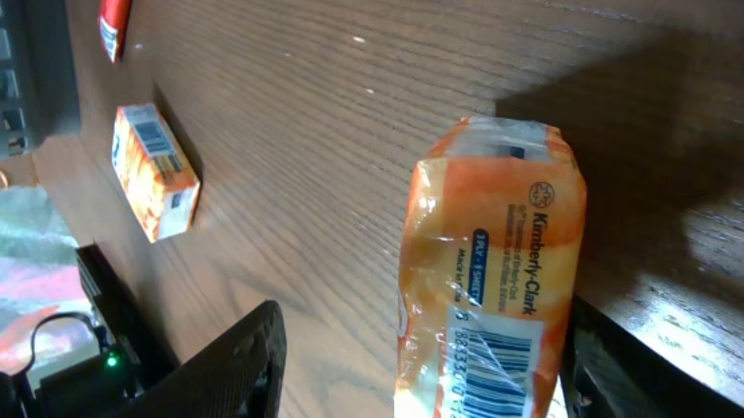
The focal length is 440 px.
How much approach distance remains between the fingertips and the barcode located at x=151, y=132?
a) 11.9 inches
b) 7.1 inches
b) 7.1 inches

Should the TCP slide left or right to align with the barcode located at x=151, y=132?
a) left
b) right
a) left

